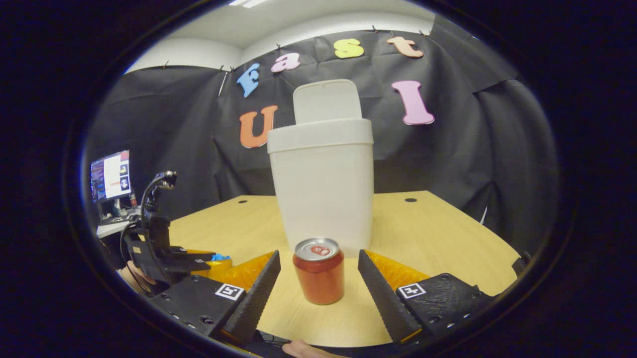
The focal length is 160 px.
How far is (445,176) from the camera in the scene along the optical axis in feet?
2.122

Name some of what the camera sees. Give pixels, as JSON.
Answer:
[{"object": "lit monitor", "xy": [110, 175]}]

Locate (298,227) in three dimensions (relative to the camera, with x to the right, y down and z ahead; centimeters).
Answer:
(-4.5, 10.4, 32.0)

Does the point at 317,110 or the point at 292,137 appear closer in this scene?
the point at 292,137

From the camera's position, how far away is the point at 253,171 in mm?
988

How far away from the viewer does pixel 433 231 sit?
13.05 inches

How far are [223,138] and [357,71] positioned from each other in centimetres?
106.9

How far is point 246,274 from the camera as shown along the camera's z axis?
0.091 m

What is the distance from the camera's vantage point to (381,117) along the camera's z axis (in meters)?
0.702

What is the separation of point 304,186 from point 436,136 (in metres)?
0.754

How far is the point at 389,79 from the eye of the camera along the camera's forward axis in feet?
2.088

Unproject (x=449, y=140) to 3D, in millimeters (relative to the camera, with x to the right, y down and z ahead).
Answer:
(668, -255, 592)

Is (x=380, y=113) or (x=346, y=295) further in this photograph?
(x=380, y=113)

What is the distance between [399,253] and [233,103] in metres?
1.423

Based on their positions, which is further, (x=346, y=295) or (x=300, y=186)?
(x=300, y=186)

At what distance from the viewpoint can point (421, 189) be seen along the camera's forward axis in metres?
0.724

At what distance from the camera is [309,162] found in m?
0.270

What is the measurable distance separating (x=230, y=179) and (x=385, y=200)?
104.8cm
